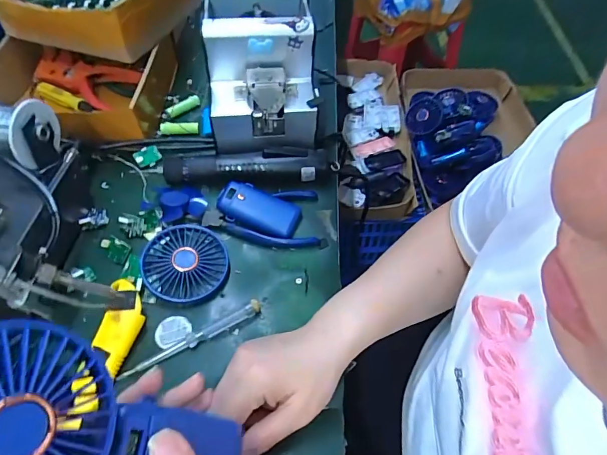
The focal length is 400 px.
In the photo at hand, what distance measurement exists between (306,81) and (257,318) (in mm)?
282

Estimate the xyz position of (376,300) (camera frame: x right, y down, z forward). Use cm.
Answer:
(7.1, 7.1, 39.0)

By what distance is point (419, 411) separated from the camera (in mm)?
419

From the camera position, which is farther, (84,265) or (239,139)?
(239,139)

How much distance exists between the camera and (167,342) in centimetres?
38.1

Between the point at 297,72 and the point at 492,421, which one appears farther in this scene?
the point at 297,72

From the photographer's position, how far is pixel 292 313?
0.405 meters

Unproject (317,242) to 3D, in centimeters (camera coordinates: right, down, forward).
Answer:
(1.5, 1.7, 45.0)

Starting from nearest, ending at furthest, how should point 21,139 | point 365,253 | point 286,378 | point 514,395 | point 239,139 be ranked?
point 514,395 → point 286,378 → point 21,139 → point 239,139 → point 365,253

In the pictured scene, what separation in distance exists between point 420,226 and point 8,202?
1.359 ft

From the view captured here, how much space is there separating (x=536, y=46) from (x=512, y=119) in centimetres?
74.1

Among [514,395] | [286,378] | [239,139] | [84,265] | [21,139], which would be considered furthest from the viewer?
[239,139]

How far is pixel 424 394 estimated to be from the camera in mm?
417

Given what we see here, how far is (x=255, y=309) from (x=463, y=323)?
192 mm

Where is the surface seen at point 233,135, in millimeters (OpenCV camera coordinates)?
(-82, -109, 471)

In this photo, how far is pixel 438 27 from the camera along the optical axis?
1306 mm

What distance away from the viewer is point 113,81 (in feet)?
1.887

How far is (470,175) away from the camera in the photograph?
839mm

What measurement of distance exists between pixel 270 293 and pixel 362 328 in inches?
4.07

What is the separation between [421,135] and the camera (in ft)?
2.956

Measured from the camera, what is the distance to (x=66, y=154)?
0.444 m

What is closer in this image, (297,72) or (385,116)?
(297,72)

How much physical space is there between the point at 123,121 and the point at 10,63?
0.244 m
